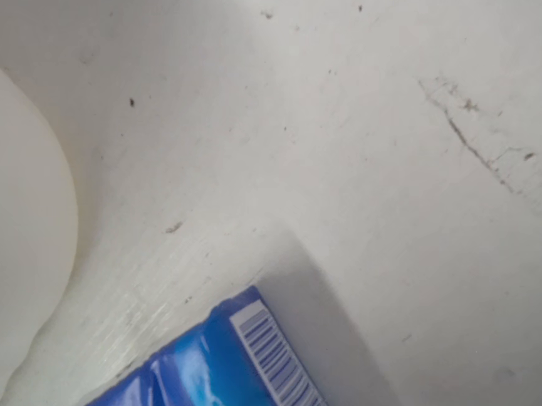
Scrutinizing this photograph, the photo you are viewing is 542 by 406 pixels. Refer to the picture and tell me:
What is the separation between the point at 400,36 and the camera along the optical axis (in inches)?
3.92

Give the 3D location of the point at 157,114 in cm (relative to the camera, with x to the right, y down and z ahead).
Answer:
(-2.9, -2.1, 11.0)

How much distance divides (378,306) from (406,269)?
11 millimetres

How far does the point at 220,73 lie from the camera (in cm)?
10.7

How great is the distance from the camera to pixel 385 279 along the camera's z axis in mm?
100

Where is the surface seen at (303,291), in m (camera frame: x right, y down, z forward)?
(0.008, 0.021, 0.104)

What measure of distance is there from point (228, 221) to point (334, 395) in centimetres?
4.9

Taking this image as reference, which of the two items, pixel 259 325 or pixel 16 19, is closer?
pixel 259 325

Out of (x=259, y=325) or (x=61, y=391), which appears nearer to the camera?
(x=259, y=325)

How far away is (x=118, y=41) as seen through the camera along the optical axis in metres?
0.112

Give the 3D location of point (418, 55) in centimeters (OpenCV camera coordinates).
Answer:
(3.4, -3.1, 9.9)

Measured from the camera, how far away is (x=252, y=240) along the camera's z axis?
0.106 m

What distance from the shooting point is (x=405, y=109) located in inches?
3.91

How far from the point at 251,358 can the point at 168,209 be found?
4.4 cm

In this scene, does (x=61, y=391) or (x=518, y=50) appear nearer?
(x=518, y=50)

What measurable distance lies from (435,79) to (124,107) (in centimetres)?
7.7

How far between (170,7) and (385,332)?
92mm

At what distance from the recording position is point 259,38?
0.106 m

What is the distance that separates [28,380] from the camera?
118 mm

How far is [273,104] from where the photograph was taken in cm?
10.5
